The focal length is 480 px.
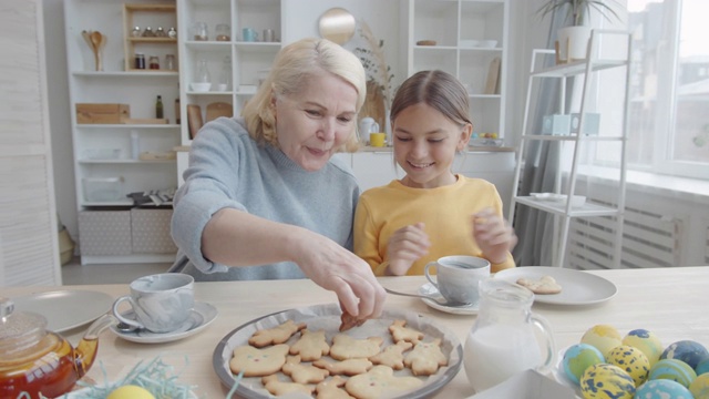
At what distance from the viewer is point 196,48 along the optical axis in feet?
13.0

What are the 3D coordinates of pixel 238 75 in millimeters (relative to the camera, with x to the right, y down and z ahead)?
(-989, -1056, 4133)

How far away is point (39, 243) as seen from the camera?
9.86ft

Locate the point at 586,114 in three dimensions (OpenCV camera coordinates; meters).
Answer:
(1.27, -0.46, 2.64)

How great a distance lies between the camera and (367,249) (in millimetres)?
1407

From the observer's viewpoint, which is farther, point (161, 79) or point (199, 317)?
point (161, 79)

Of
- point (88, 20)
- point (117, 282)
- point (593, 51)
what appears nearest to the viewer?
point (593, 51)

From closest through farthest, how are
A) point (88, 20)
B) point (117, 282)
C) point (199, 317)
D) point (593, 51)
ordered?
point (199, 317)
point (593, 51)
point (117, 282)
point (88, 20)

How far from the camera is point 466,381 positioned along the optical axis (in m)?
0.66

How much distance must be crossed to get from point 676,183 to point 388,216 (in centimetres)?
189

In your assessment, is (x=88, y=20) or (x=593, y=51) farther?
(x=88, y=20)

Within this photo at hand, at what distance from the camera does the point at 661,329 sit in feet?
2.73

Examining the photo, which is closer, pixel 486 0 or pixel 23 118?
pixel 23 118

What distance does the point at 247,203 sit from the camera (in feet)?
4.41

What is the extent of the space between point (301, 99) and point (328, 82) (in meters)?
0.08

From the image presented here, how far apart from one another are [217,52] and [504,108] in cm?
251

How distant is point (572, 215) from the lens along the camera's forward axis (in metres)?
2.56

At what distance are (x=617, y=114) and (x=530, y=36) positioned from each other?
1.34 meters

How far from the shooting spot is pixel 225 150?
1.26 m

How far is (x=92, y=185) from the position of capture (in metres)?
4.07

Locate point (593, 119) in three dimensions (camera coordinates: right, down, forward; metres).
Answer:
(1.32, -0.44, 2.66)

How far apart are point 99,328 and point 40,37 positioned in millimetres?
3093

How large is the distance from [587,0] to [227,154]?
2473mm
